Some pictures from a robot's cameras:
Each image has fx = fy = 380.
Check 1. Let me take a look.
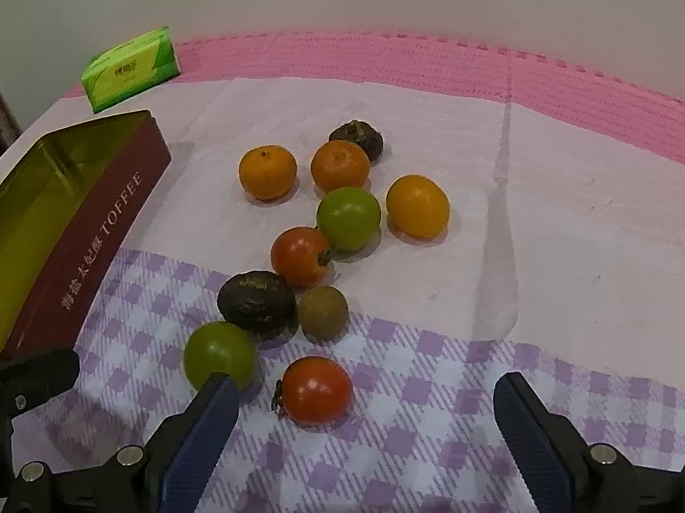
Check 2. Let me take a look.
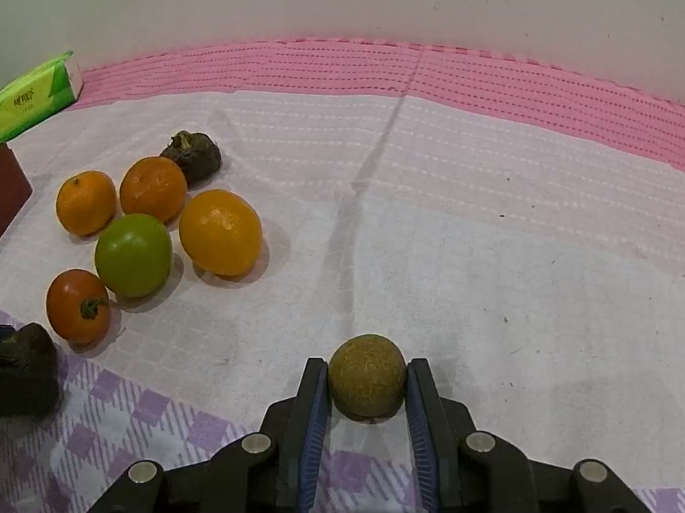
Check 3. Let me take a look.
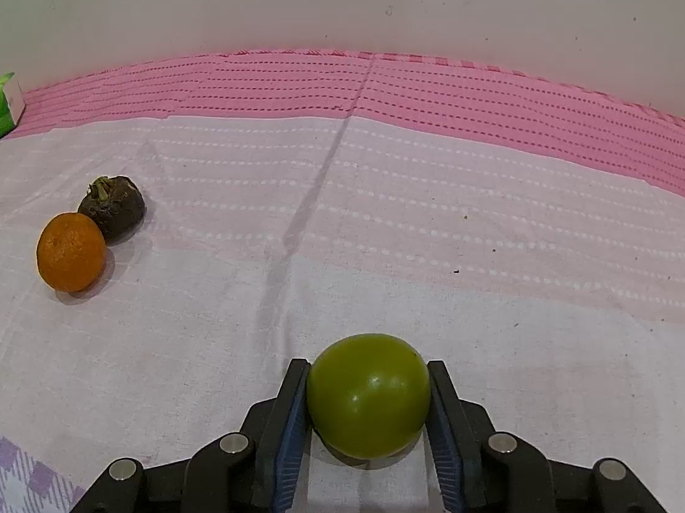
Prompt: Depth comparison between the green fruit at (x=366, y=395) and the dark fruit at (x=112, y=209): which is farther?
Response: The dark fruit

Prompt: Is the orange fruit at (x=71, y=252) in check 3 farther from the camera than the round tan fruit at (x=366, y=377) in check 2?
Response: Yep

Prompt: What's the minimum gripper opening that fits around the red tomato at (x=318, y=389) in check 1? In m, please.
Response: 0.031 m

